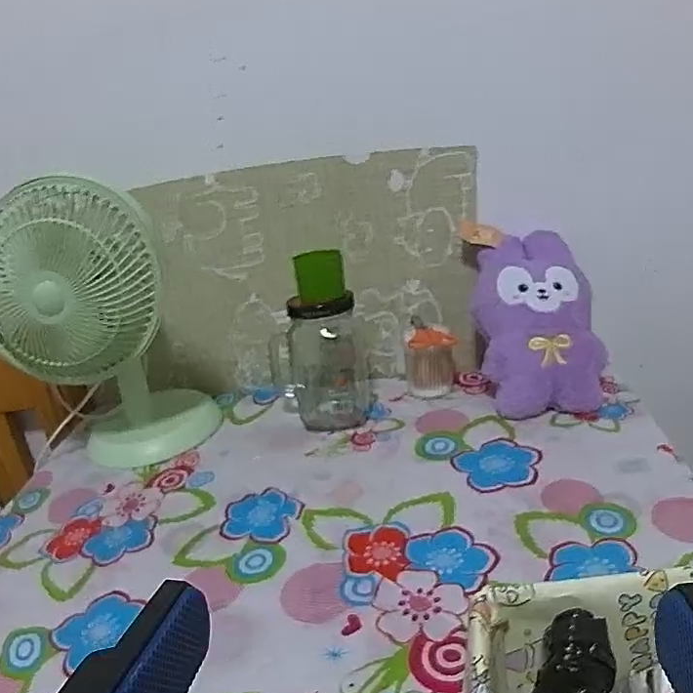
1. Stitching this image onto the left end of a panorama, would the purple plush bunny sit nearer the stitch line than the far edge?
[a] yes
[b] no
a
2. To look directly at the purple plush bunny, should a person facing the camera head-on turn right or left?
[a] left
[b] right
a
